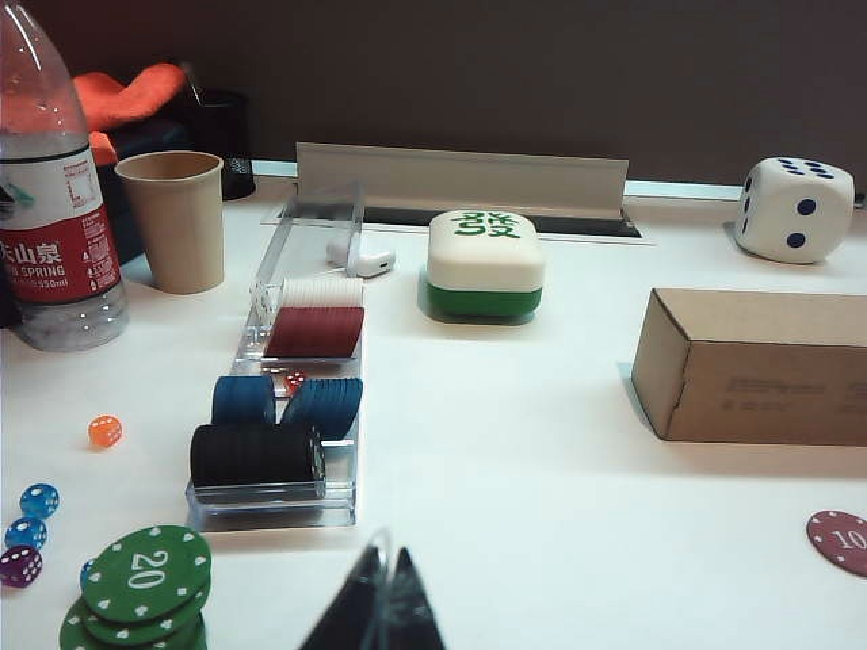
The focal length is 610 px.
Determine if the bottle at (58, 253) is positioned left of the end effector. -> Yes.
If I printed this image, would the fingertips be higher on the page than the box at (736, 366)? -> No.
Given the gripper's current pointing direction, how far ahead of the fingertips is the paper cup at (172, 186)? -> 35.9 centimeters.
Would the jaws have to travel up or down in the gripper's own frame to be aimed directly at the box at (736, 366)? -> Down.
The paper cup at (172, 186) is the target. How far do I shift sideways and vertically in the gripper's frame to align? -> Left 18.5 centimeters / down 4.4 centimeters.
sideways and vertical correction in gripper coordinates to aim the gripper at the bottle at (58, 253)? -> Left 22.6 centimeters / down 6.3 centimeters.
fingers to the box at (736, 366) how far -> 28.9 centimeters.
